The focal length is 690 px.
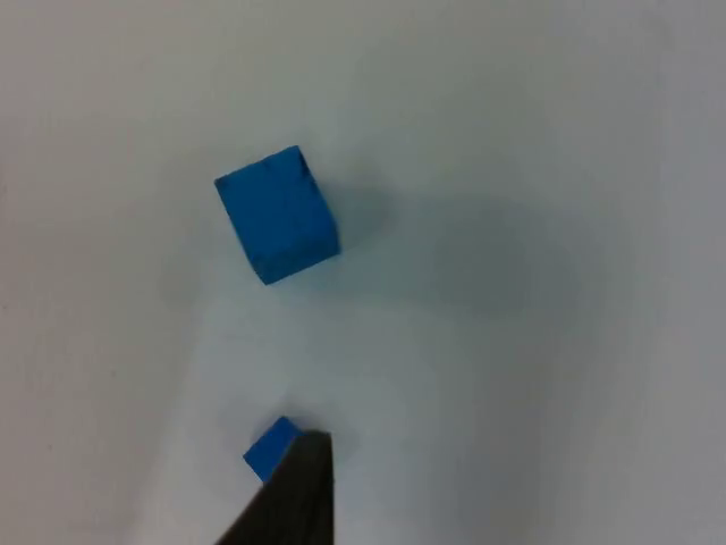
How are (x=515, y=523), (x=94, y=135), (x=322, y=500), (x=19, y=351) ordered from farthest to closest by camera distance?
1. (x=94, y=135)
2. (x=19, y=351)
3. (x=515, y=523)
4. (x=322, y=500)

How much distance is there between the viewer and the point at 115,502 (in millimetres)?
363

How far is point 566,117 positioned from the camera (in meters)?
0.413

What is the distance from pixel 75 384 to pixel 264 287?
114mm

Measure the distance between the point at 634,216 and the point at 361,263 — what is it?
0.519 ft

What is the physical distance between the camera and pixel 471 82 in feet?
1.378

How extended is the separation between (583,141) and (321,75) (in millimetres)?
161

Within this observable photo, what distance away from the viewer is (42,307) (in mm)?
390

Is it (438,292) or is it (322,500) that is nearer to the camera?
(322,500)

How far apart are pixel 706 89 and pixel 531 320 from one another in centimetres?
17.9

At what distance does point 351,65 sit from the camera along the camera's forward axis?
0.424 metres

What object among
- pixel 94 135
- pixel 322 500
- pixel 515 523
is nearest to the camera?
pixel 322 500

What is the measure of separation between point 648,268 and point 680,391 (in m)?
0.069

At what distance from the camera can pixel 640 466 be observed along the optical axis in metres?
0.363

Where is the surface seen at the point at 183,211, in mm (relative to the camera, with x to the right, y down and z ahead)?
(-104, -47, 402)

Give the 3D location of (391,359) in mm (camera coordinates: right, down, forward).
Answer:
(17, 37, 379)

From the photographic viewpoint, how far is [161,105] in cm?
41.9

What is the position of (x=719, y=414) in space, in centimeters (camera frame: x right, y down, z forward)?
(18.9, 6.5, 36.9)

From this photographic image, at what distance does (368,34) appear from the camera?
42.9 centimetres

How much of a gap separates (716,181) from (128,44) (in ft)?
1.179

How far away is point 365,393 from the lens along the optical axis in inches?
14.77

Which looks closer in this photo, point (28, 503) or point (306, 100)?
point (28, 503)

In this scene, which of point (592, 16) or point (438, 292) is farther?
point (592, 16)
